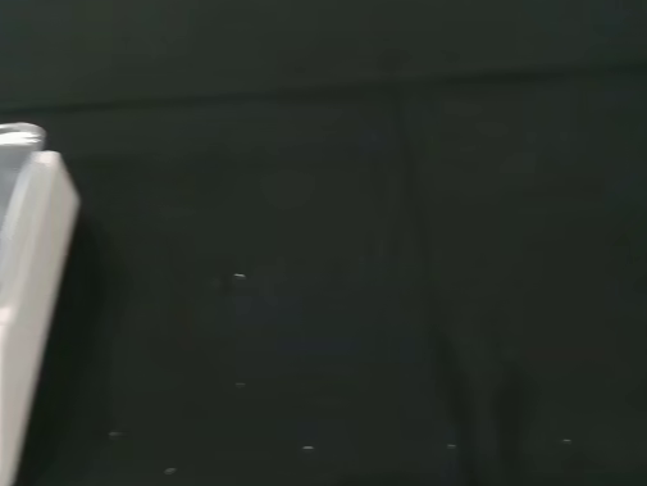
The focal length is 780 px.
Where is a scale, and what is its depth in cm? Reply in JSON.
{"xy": [0, 312], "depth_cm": 45.7}
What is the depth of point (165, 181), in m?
0.616
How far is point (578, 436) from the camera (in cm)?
46.7
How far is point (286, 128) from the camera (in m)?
0.654
